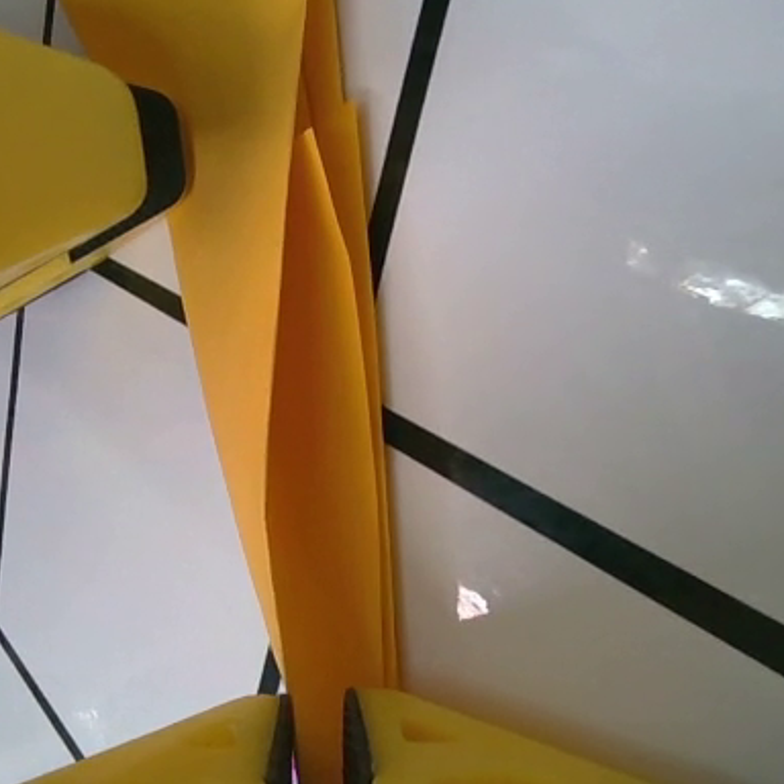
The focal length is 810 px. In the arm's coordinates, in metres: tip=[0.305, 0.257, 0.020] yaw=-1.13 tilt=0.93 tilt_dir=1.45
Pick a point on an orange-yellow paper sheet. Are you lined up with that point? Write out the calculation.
Orange-yellow paper sheet: pixel (197, 21)
Going straight down, the gripper lands at: (335, 730)
Gap right in the image ≈ -0.022 m
Gap up in the image ≈ 0.090 m
Image right, in the arm's axes = (cos(yaw), sin(yaw)) = (cos(-1.13), sin(-1.13)) = (0.427, -0.904)
Image up, in the arm's axes = (-sin(yaw), cos(yaw)) = (0.904, 0.427)
Move = gap right × image right + gap up × image up = -0.022 × (0.427, -0.904) + 0.090 × (0.904, 0.427) = (0.072, 0.058) m
Goal = tip + move = (0.305, 0.257) + (0.072, 0.058) = (0.377, 0.315) m
Distance to move = √(0.072² + 0.058²) = 0.092 m
Lined up (within 0.02 m)? 0.092 ≥ 0.02, so no
